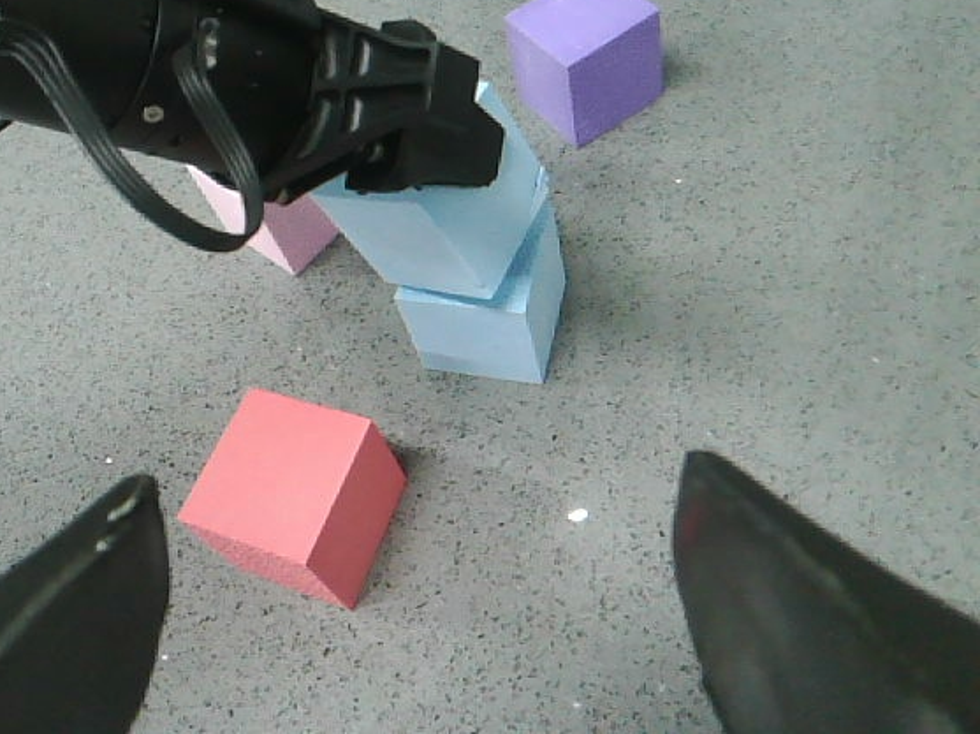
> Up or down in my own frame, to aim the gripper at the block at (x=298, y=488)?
down
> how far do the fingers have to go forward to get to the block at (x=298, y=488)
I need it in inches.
around 7.4 in
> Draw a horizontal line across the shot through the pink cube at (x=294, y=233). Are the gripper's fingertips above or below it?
below
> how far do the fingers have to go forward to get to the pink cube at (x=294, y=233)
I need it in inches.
around 13.6 in
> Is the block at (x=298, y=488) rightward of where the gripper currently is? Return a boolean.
false
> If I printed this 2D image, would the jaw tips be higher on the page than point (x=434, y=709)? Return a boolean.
true
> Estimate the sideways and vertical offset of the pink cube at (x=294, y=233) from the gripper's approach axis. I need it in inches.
2.7 in left, then 2.4 in down
